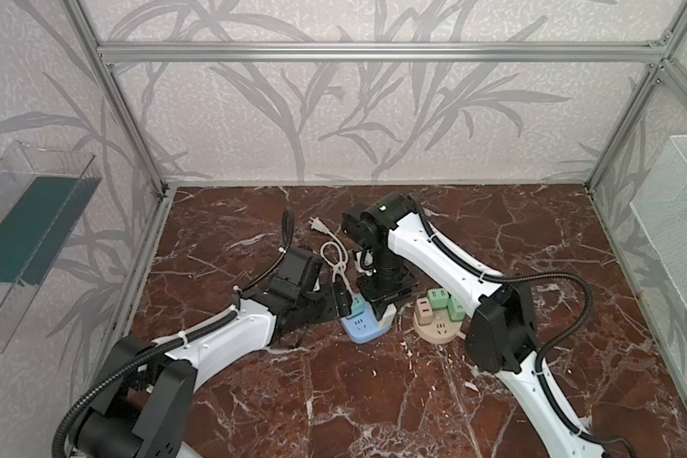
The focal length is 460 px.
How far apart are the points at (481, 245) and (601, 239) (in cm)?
30.3
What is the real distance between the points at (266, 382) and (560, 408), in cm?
53.0
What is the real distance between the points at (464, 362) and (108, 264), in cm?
81.9
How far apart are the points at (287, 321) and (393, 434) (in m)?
0.340
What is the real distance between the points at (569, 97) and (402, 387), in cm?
77.4
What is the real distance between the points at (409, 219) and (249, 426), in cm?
49.4
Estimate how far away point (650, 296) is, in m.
1.060
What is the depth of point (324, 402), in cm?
87.0
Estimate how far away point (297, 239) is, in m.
1.127
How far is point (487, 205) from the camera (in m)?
1.207
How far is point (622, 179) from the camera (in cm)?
117.0
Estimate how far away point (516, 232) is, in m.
1.151
